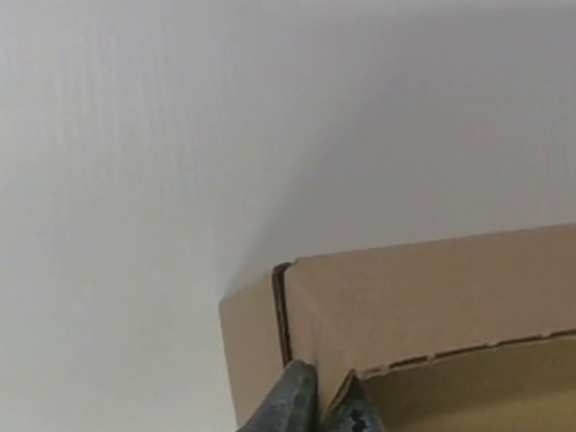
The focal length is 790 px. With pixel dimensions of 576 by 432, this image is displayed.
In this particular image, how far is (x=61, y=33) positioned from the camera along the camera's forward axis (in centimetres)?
33.8

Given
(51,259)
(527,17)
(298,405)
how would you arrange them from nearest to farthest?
(298,405), (51,259), (527,17)

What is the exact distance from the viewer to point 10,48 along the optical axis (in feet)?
1.100

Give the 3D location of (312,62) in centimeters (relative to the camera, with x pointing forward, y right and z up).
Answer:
(35.3, 1.2, 6.6)

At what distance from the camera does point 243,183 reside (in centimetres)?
34.5

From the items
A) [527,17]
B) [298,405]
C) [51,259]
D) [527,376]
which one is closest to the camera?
[298,405]

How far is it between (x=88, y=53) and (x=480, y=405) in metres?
0.239

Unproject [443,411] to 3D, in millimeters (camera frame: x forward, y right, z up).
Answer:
(163, 33, -42)

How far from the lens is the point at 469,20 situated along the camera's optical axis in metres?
0.365

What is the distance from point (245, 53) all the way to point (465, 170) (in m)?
0.111

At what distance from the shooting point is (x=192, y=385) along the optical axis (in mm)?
336

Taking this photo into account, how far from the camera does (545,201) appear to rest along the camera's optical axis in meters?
0.364

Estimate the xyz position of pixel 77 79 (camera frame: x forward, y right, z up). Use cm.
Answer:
(33.8, -8.5, 5.5)

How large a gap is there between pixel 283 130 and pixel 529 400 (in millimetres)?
206

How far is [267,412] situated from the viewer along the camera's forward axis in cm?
11.4

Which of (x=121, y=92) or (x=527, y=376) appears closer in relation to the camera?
(x=527, y=376)

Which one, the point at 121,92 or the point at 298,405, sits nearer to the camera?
the point at 298,405

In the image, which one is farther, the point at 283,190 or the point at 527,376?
the point at 283,190

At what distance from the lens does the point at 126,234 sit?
0.336 metres

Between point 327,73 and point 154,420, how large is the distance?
16.7 cm

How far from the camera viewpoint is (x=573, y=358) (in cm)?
16.7

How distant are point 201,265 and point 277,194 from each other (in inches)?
1.77

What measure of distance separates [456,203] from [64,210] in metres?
0.170
